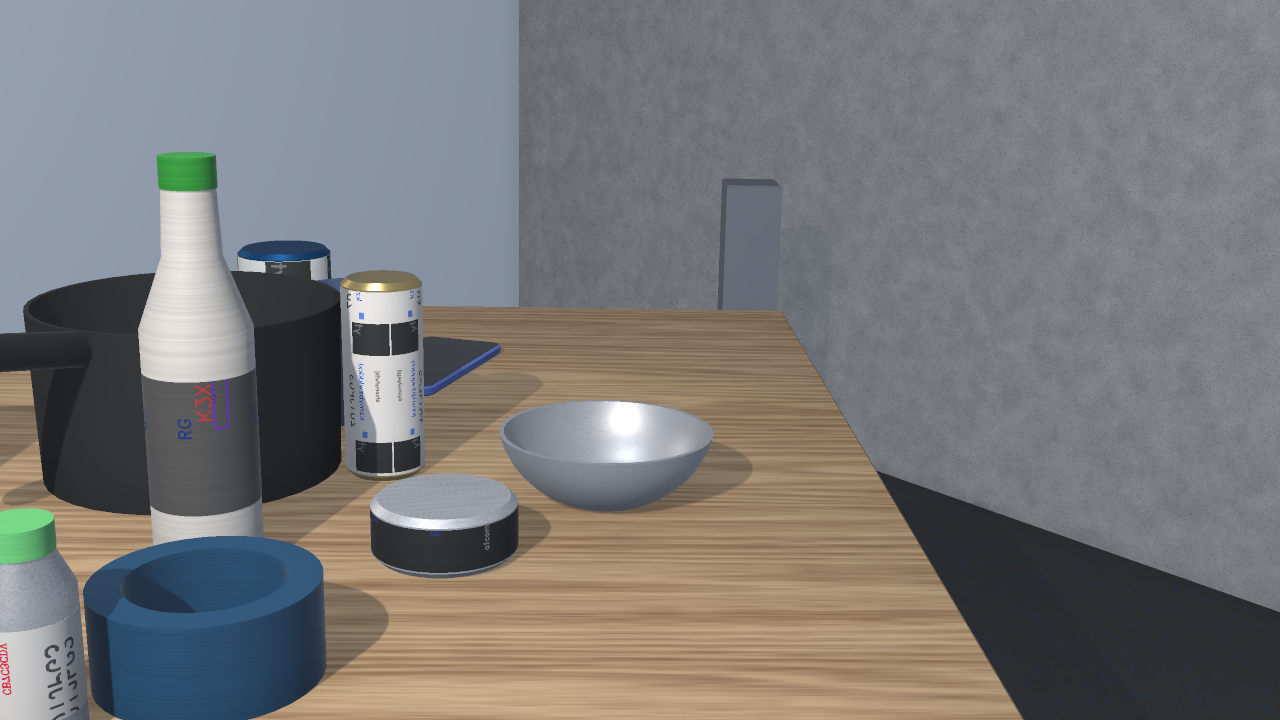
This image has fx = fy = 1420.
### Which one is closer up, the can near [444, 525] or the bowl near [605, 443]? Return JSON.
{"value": "can"}

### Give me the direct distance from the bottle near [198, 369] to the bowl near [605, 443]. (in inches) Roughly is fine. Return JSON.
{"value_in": 12}

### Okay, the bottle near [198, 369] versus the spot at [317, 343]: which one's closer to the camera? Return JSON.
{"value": "bottle near [198, 369]"}

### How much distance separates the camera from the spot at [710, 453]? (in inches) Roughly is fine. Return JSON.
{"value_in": 40}

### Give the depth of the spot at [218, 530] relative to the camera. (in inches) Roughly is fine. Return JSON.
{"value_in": 30}

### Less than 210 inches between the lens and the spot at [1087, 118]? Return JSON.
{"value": true}

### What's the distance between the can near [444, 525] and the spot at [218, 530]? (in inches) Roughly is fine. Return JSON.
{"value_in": 5}

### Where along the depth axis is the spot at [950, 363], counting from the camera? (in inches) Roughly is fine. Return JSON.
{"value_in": 141}

